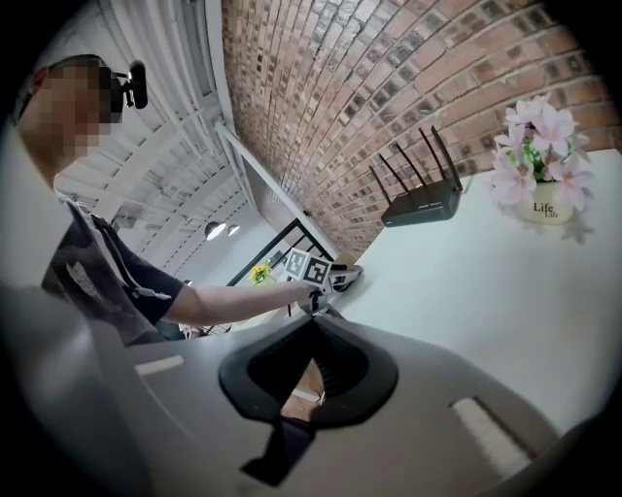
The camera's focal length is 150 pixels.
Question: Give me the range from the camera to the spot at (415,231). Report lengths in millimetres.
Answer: About 378 millimetres.

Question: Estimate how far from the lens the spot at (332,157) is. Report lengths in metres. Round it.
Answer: Roughly 0.80 metres.

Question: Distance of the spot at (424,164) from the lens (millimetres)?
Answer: 447 millimetres from the camera.

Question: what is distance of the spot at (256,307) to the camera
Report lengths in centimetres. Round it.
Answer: Roughly 30 centimetres.

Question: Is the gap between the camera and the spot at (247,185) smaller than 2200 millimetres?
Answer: No

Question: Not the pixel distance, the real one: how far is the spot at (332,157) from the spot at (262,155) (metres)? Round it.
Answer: Roughly 1.15 metres in a straight line.

